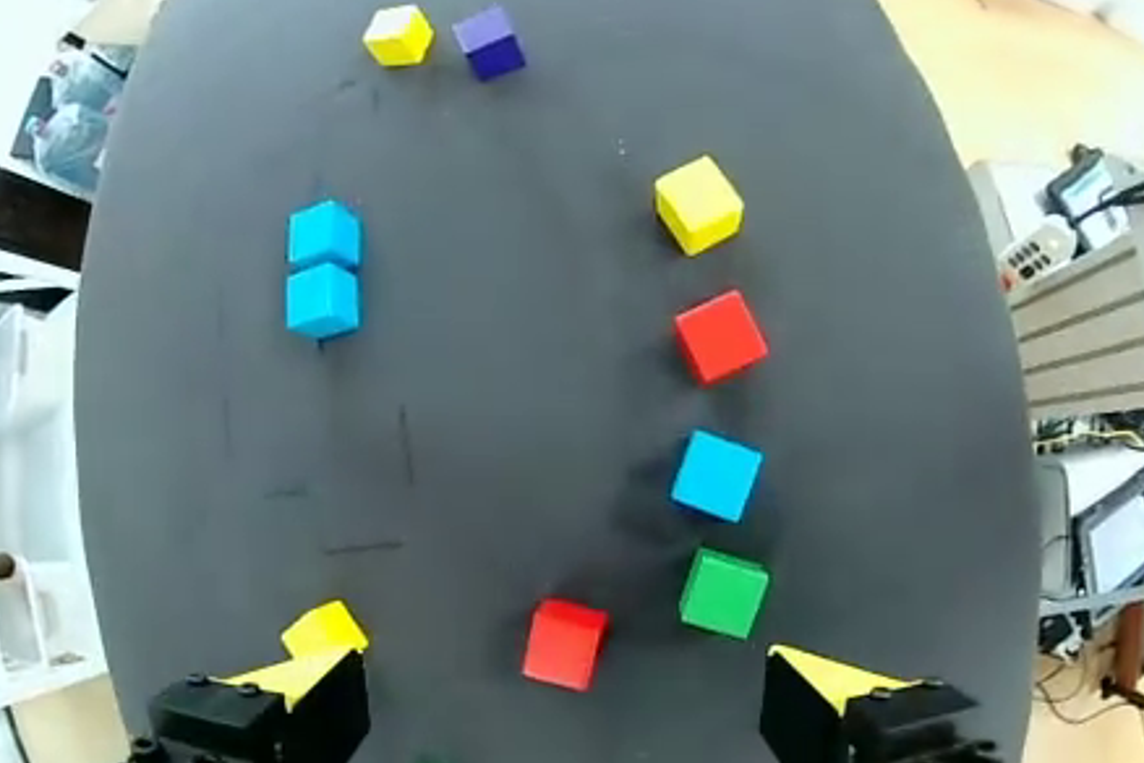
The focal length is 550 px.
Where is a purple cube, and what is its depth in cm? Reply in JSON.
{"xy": [487, 35], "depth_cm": 24.1}
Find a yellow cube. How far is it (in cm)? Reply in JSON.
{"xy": [398, 35], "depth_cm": 25.2}
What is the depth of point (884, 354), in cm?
23.1
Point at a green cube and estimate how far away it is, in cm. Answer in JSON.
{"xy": [724, 591], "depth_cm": 21.6}
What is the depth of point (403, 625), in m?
0.275
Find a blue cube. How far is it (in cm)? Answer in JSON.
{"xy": [719, 469], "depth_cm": 21.7}
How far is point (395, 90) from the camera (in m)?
0.285
